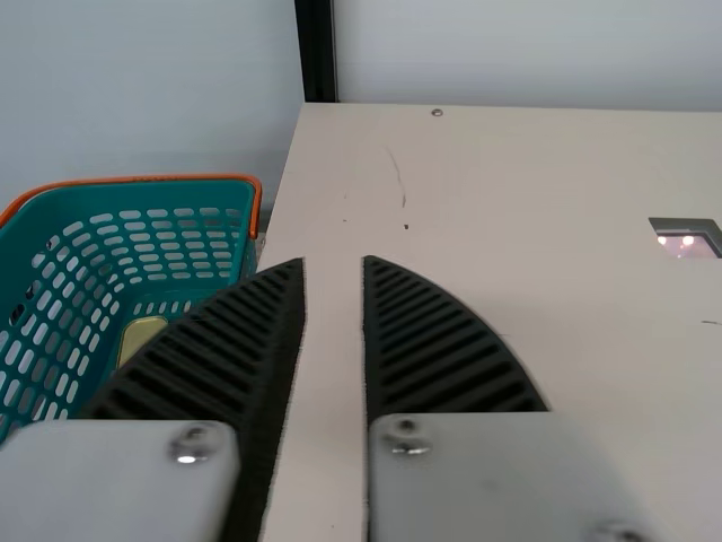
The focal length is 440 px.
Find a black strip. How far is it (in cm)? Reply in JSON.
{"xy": [311, 47], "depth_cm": 51.9}
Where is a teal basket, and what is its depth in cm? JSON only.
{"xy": [104, 256], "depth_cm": 57.5}
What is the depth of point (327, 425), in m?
0.288
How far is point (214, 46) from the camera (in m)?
0.561
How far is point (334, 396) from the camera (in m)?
0.300
